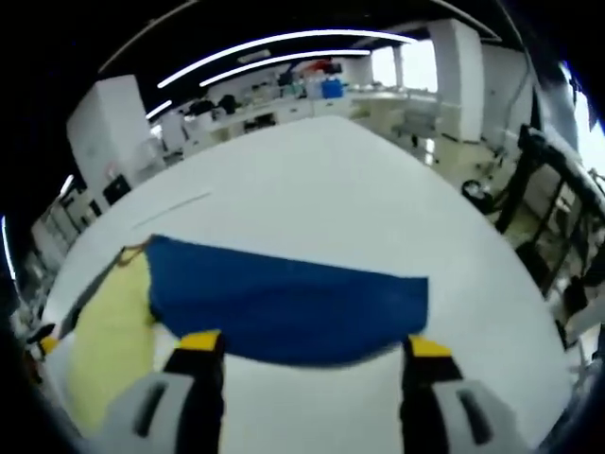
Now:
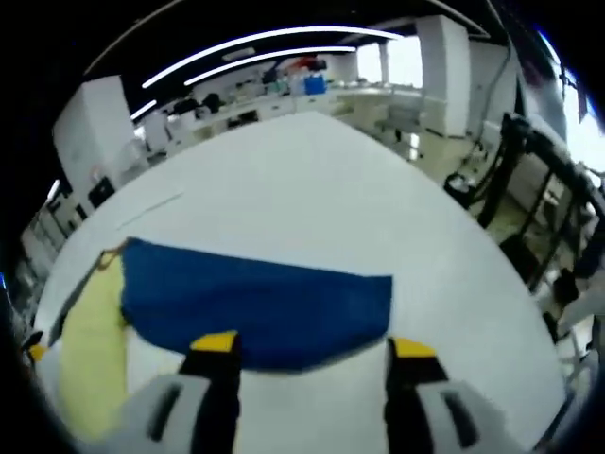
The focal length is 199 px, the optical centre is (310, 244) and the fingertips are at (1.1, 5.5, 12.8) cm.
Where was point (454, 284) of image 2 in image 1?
[474, 286]
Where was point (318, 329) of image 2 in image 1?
[354, 328]
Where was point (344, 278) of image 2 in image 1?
[380, 279]
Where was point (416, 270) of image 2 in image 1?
[436, 272]
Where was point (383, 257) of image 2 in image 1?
[404, 259]
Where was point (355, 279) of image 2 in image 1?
[393, 280]
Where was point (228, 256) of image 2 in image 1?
[263, 256]
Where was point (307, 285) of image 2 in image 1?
[345, 285]
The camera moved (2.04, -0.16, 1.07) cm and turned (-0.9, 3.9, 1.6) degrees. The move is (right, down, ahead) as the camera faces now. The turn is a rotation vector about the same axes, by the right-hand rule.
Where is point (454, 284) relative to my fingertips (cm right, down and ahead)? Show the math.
Same point in image 1: (474, 286)
Lens distortion: too large to triangulate
Depth by eye ≈ 14.1 cm
Right of the camera ≈ 12.8 cm
Down from the camera ≈ 3.5 cm
Offset = (right, down, depth) - fingertips = (12.8, 3.5, 14.1) - (1.1, 5.5, 12.8) = (11.7, -2.0, 1.3) cm
Between the fingers? no
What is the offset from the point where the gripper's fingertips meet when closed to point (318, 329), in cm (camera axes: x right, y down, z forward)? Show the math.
Same point in image 1: (354, 328)
Lens distortion: too large to triangulate
Depth by eye ≈ 13.8 cm
Right of the camera ≈ 0.6 cm
Down from the camera ≈ 6.3 cm
Offset = (right, down, depth) - fingertips = (0.6, 6.3, 13.8) - (1.1, 5.5, 12.8) = (-0.5, 0.8, 1.0) cm
Between the fingers? maybe
